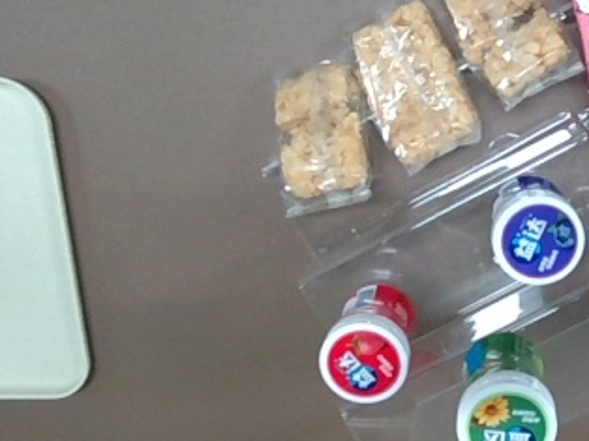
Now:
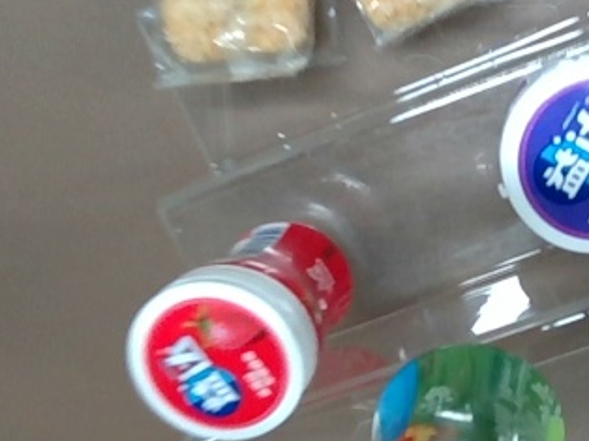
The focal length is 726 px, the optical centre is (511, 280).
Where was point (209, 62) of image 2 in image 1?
[314, 197]
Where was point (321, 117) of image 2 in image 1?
[375, 215]
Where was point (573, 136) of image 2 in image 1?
[525, 232]
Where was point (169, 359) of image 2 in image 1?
[340, 363]
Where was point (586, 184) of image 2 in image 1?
[535, 253]
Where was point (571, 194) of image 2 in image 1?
[528, 258]
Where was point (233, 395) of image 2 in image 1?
[373, 378]
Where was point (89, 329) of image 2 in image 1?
[237, 366]
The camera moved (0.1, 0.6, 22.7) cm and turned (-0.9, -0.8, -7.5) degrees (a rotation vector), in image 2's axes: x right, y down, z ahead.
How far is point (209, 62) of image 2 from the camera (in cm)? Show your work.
Match in image 1: (314, 197)
Lens distortion: small
Without the rotation = (314, 197) rotated by (0.9, 0.8, 7.5) degrees = (338, 161)
Shift in x = 338 − 209 = 129 px
Pixels from centre = 338 − 511 = -173 px
Depth = (focal length × move right − pixels from centre × move ahead) ÷ shift = (726 × 0.1 − (-173) × 22.7) ÷ 129 = (72.6 − (-3927.1)) ÷ 129 = 3999.7 ÷ 129 = 31.0 cm
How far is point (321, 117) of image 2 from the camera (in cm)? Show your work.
Match in image 1: (375, 215)
Lens distortion: small
Without the rotation = (375, 215) rotated by (0.9, 0.8, 7.5) degrees = (396, 187)
Shift in x = 396 − 321 = 75 px
Pixels from centre = 396 − 511 = -115 px
Depth = (focal length × move right − pixels from centre × move ahead) ÷ shift = (726 × 0.1 − (-115) × 22.7) ÷ 75 = (72.6 − (-2610.5)) ÷ 75 = 2683.1 ÷ 75 = 35.8 cm
